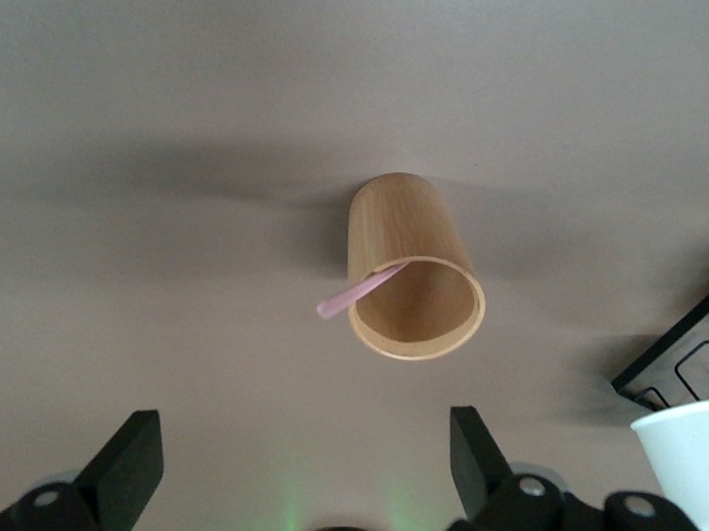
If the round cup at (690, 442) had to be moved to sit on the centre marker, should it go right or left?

left

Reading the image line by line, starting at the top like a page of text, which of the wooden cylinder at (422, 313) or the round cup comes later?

the round cup

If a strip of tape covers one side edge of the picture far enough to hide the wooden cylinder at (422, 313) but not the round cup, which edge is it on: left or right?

left

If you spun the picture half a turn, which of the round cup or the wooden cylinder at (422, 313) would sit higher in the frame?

the round cup

